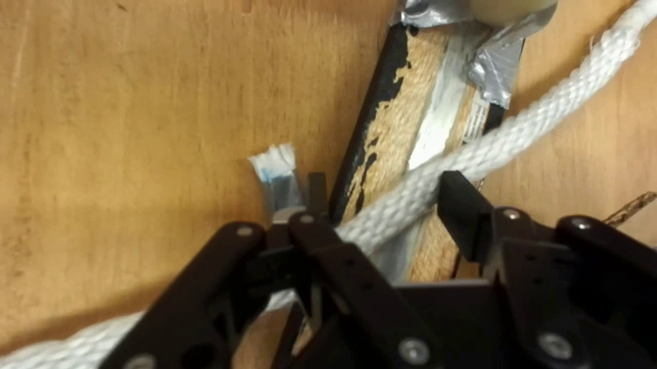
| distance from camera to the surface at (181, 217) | 16cm |
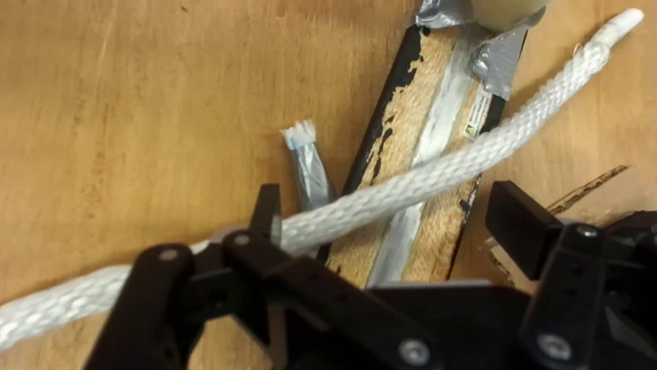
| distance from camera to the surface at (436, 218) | 18cm |
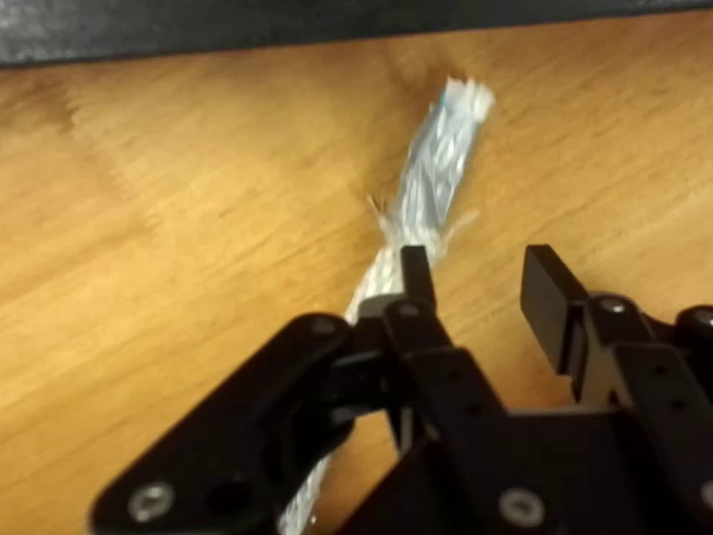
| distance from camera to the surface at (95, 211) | 22cm |
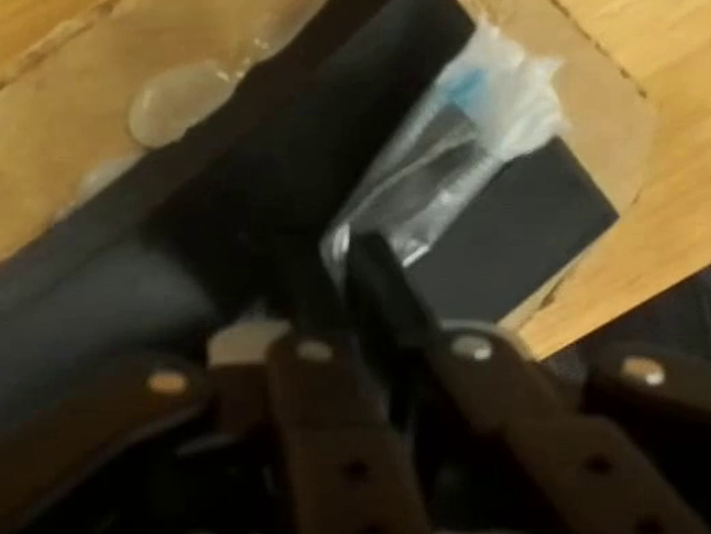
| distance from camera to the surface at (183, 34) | 22cm |
